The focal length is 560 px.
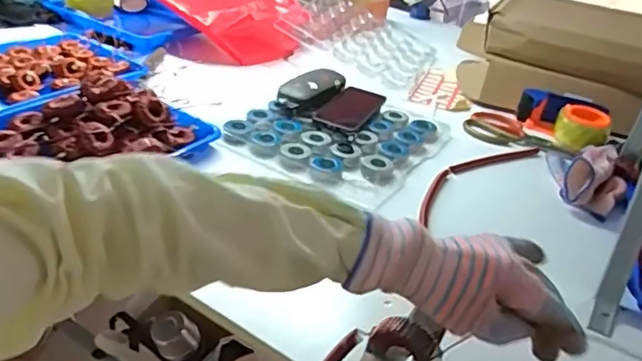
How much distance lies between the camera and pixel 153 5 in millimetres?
1273

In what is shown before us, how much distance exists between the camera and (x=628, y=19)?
3.888 ft

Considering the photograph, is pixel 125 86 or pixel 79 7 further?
pixel 79 7

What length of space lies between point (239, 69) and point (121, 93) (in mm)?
329

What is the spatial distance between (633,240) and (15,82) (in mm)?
888

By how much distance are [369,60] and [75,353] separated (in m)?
0.990

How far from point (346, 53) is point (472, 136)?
318 millimetres

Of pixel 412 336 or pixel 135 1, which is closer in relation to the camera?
pixel 412 336

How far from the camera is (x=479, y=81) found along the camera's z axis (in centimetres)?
108.2

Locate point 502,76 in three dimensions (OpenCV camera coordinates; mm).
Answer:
(343, -195, 1069)

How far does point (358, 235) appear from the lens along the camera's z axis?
14.17 inches

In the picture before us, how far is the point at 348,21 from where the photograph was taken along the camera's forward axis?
4.047 ft

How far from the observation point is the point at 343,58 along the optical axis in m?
1.105

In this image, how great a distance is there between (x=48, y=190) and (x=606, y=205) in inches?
29.51

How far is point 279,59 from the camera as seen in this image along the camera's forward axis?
3.853 feet

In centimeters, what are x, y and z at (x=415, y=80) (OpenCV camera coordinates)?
(19.2, -20.2, 114.5)

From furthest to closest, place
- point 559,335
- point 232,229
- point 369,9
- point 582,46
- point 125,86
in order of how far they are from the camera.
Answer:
point 369,9
point 582,46
point 125,86
point 559,335
point 232,229

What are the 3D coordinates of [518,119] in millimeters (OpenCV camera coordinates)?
(359, -111, 1027)

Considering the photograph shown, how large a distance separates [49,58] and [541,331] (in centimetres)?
90.6

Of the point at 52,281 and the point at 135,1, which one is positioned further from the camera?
the point at 135,1

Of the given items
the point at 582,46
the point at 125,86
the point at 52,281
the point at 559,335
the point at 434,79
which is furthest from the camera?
the point at 434,79

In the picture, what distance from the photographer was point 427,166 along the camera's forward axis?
85.5 centimetres

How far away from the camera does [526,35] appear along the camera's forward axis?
3.470 feet
